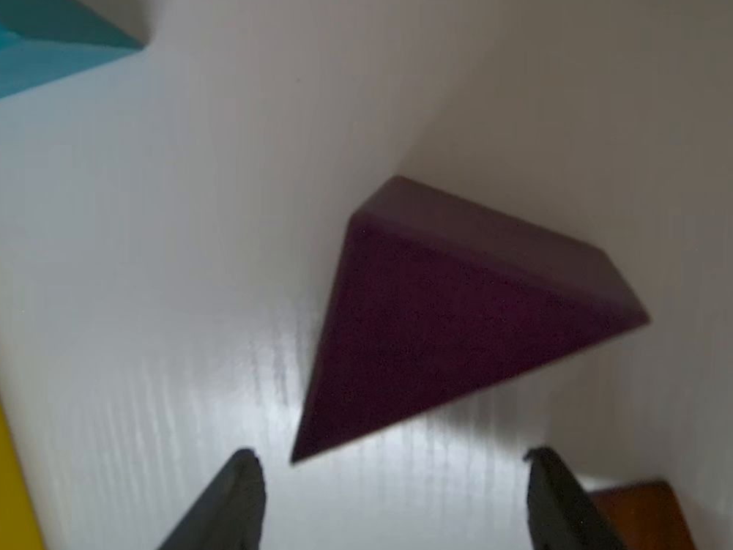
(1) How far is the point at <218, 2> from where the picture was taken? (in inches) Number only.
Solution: 3.6
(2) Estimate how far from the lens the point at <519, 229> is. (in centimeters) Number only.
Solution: 8.5
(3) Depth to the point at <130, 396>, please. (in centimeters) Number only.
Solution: 12.4
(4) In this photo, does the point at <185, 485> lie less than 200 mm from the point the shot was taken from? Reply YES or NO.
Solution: YES
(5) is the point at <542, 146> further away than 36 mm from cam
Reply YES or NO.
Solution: YES
